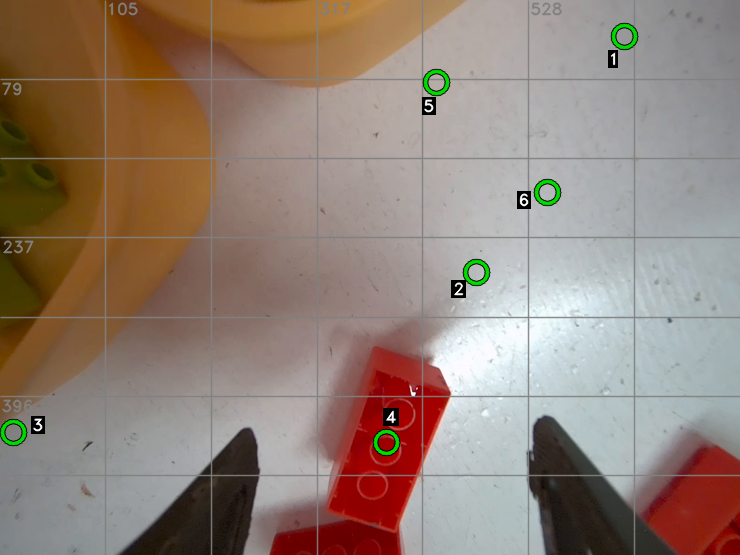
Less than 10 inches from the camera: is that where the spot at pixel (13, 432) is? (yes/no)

Yes.

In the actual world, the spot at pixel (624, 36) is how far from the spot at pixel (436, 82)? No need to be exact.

3 inches.

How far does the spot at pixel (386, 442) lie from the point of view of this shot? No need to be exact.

5 inches.

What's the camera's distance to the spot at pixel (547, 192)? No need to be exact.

5 inches.

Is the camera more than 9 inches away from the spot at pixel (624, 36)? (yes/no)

No.

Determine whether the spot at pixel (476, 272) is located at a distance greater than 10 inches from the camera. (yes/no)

No.

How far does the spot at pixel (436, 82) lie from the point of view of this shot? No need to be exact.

5 inches.

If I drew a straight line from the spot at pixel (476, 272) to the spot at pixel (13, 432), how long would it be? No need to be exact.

9 inches.

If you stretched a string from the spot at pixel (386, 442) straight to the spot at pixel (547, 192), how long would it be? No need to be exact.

5 inches.

